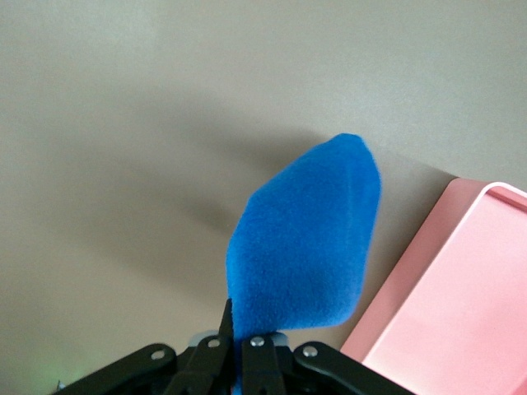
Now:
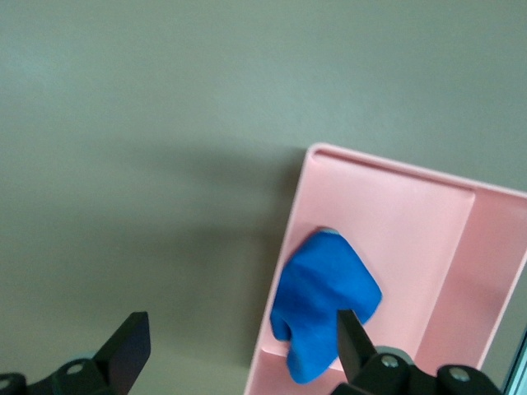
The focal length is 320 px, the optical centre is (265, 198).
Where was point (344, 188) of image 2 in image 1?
[480, 221]
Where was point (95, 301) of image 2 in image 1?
[194, 268]
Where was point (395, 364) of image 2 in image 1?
on the gripper
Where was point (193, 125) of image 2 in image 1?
[342, 124]
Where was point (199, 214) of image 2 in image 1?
hidden
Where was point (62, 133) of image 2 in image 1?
[207, 103]
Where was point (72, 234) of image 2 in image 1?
[190, 202]
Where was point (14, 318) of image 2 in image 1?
[116, 263]
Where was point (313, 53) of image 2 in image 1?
[492, 77]
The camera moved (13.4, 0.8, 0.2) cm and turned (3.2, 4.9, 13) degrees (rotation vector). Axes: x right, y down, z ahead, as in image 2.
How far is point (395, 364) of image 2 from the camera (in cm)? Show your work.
In image 1: it moves with the camera, so can't triangulate
Depth by eye ≈ 10.1 cm
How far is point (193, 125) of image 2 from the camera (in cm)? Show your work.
In image 1: (342, 124)
Lens distortion: small
Without the rotation = (342, 124) rotated by (-3.2, -4.9, -13) degrees = (297, 131)
Disparity in x = 297 - 193 = 104 px
Pixels from centre = 297 - 265 = 32 px
Depth = (focal length × move right - pixels from centre × move ahead) / disparity = (320 × 13.4 - 32 × 0.2) / 104 = (4288 - 6.4) / 104 = 4281.6 / 104 = 41.2 cm
